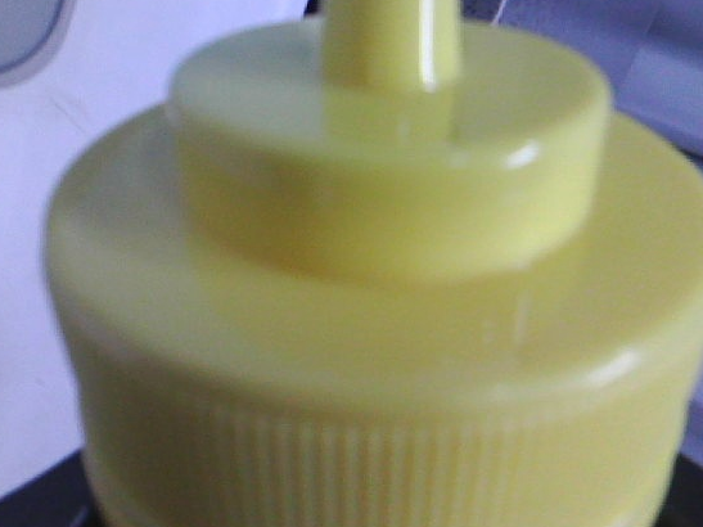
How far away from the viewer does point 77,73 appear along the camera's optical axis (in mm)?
224

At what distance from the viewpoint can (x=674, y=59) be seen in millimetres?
807

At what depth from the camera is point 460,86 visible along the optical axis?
0.069m

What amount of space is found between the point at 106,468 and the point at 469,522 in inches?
1.41

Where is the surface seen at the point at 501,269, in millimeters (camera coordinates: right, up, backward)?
(15, -1, -62)

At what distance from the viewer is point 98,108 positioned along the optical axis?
0.239 m

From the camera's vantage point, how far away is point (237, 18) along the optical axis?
0.923ft

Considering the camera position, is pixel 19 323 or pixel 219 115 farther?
pixel 19 323

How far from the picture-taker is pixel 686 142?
2.595 feet

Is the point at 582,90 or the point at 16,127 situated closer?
the point at 582,90

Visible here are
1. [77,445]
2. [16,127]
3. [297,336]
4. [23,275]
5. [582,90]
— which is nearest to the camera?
[297,336]

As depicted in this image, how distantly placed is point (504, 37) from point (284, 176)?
0.139ft

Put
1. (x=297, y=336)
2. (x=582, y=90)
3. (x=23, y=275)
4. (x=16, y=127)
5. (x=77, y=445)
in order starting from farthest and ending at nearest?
(x=77, y=445), (x=23, y=275), (x=16, y=127), (x=582, y=90), (x=297, y=336)

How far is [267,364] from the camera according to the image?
5.3 centimetres

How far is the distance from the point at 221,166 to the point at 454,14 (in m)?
0.030

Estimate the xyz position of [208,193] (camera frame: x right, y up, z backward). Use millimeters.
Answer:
(-14, 7, -63)

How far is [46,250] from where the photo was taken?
2.55 inches

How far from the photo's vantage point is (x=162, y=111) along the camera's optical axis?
0.083 m

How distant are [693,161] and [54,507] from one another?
0.895m

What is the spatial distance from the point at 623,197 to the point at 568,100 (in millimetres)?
15

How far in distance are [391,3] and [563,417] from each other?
0.042m

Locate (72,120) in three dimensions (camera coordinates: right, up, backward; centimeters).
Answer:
(-10.1, 5.2, -23.2)

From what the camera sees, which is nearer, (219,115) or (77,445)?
(219,115)
